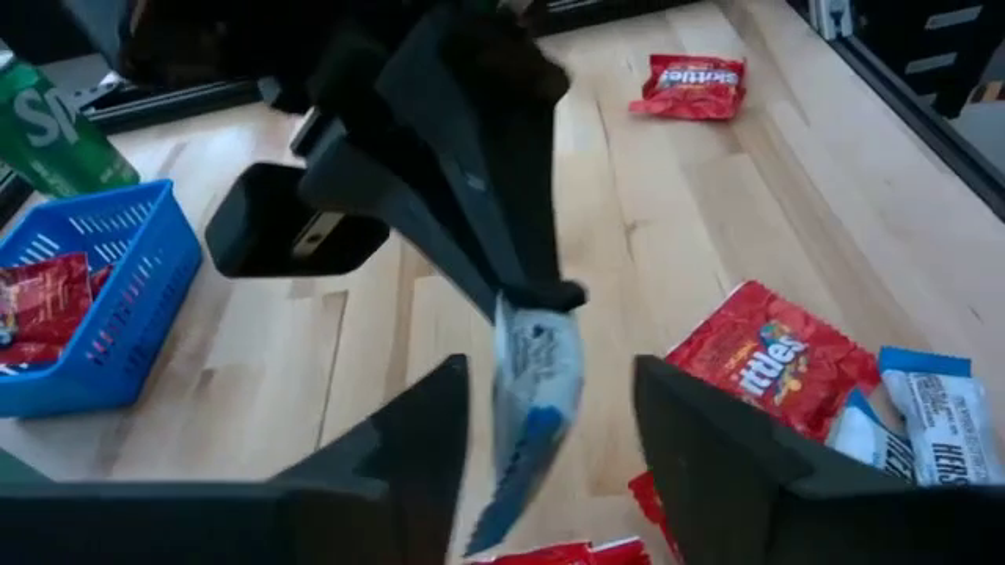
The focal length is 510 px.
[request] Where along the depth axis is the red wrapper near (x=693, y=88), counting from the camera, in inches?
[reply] 14.3 inches
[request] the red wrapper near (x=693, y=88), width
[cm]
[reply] 7.0 centimetres
